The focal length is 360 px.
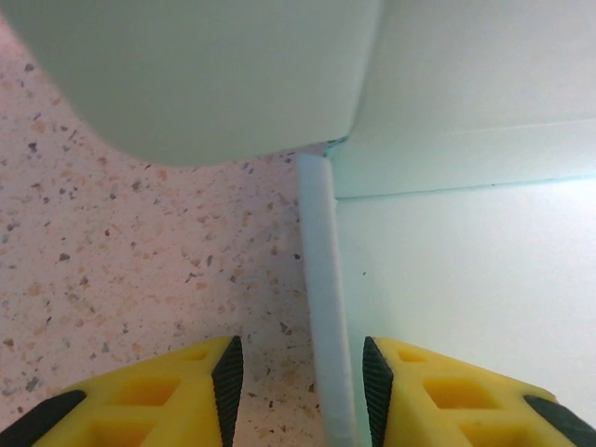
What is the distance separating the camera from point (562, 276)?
11.2 cm

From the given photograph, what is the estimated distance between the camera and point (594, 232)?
0.373ft

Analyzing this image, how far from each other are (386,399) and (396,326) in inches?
1.44

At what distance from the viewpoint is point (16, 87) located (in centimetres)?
11.2

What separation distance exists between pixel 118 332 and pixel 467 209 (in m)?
0.111

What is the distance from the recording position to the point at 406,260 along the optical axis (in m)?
0.110

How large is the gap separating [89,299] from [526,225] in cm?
13.4

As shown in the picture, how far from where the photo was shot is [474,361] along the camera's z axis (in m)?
0.106

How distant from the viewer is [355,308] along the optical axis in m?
0.107

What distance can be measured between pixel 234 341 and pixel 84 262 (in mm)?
54

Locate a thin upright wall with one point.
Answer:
(321, 307)

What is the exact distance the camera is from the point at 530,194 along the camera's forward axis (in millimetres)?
114

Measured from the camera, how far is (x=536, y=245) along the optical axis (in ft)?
0.372

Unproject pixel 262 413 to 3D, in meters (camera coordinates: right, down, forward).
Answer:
(-0.010, 0.053, 0.101)

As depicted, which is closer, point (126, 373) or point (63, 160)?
point (126, 373)

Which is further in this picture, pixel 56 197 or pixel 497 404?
pixel 56 197

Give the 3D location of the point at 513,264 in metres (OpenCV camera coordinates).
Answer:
(0.067, 0.013, 0.112)
